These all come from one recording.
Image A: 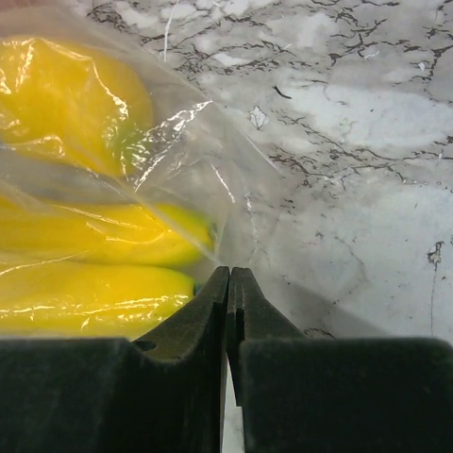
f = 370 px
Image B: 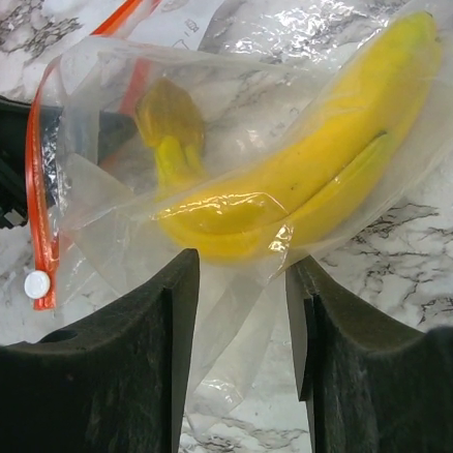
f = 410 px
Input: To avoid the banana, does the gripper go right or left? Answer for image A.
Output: right
